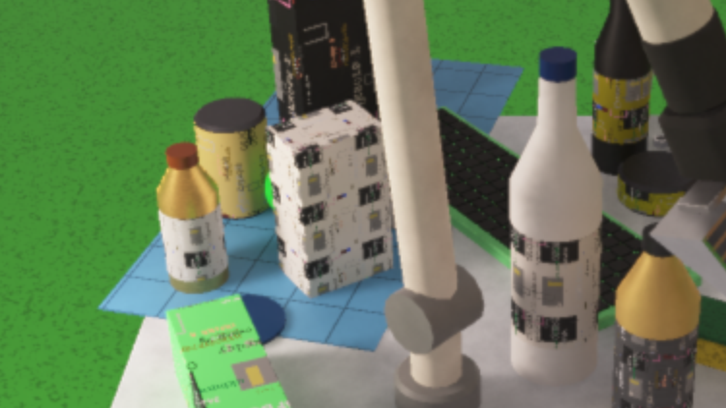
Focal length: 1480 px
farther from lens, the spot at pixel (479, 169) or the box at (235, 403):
the spot at pixel (479, 169)
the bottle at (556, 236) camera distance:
1.21 m
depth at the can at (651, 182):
1.50 m
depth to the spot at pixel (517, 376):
1.30 m
